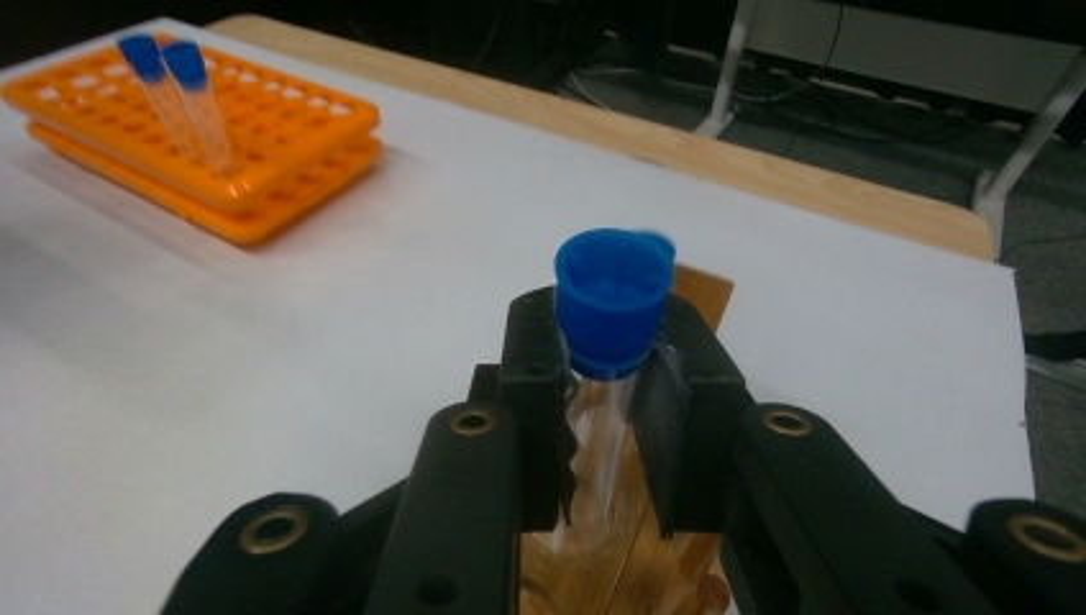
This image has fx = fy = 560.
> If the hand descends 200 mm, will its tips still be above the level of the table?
No.
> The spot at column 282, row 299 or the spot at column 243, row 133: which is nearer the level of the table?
The spot at column 282, row 299.
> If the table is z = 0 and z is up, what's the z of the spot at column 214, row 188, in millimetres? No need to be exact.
Roughly 46 mm.
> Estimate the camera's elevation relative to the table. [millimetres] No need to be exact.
Roughly 221 mm.
